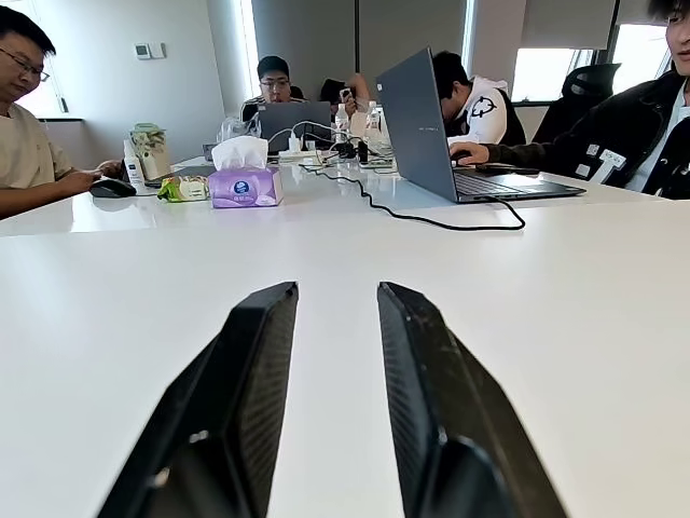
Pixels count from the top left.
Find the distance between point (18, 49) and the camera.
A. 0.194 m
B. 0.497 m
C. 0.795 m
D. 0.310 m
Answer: C. 0.795 m
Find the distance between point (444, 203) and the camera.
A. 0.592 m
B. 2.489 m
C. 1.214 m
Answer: A. 0.592 m
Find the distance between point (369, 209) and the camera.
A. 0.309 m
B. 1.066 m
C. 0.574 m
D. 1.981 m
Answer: C. 0.574 m
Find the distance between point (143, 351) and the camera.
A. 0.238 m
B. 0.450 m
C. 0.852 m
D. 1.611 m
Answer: A. 0.238 m
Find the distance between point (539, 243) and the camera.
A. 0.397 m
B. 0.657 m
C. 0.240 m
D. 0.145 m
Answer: A. 0.397 m
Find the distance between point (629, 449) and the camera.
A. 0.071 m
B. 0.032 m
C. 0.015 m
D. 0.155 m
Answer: D. 0.155 m
